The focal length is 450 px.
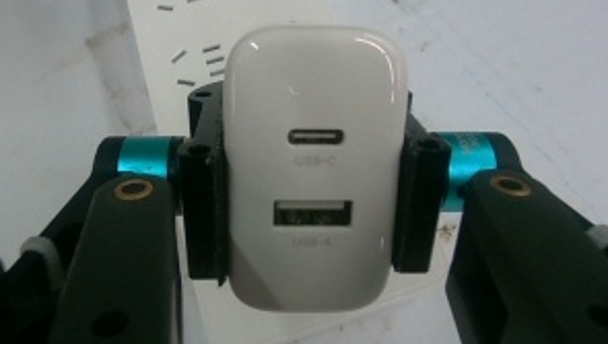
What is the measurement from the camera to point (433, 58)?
22.6cm

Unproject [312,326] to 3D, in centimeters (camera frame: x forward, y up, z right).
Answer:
(15.3, -5.1, 0.2)

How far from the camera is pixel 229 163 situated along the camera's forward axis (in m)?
0.074

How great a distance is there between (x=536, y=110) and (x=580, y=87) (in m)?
0.026

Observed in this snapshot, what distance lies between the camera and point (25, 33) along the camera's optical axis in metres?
0.220

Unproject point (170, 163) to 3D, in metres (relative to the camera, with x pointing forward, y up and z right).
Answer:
(0.075, 0.001, -0.023)

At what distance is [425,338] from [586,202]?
92 millimetres

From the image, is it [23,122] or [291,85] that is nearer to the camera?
[291,85]

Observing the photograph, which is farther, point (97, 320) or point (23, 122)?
point (23, 122)

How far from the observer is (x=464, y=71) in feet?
0.736

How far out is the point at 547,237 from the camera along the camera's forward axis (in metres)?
0.065

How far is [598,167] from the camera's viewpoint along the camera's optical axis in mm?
209

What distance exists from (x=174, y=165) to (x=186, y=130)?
0.101 m

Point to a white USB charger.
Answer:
[310,165]

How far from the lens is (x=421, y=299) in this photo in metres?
0.184

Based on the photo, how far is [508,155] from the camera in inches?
3.24

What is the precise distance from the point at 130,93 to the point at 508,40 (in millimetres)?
190
